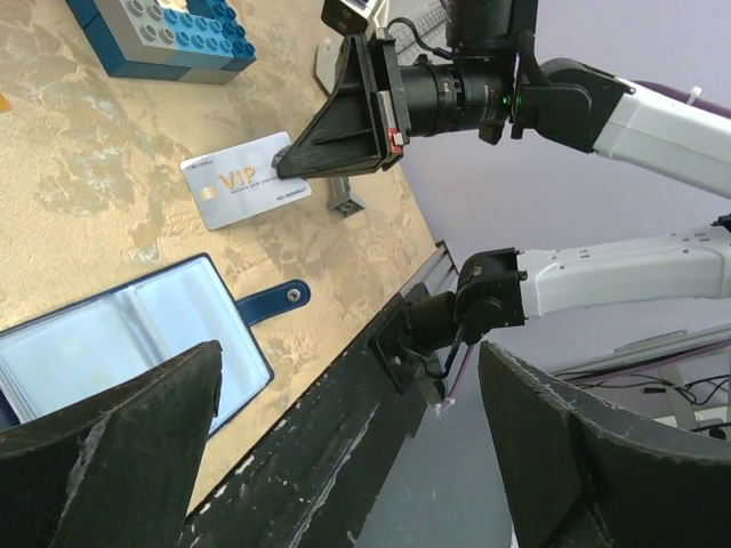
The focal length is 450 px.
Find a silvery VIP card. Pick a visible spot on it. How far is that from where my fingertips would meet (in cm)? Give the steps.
Where the fingertips would meet: at (348, 351), depth: about 14.8 cm
Silvery VIP card: at (234, 183), depth: about 33.4 cm
Ahead = object depth - fingertip depth = 33.4 - 14.8 = 18.6 cm
Right of the fingertips: about -9.6 cm
Down from the fingertips: about -9.5 cm
Distance = sqrt(ahead^2 + right^2 + down^2) = sqrt(18.6^2 + (-9.6)^2 + (-9.5)^2) = 23.0 cm
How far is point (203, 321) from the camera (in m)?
0.28
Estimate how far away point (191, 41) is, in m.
0.32
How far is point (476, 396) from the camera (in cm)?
67.4
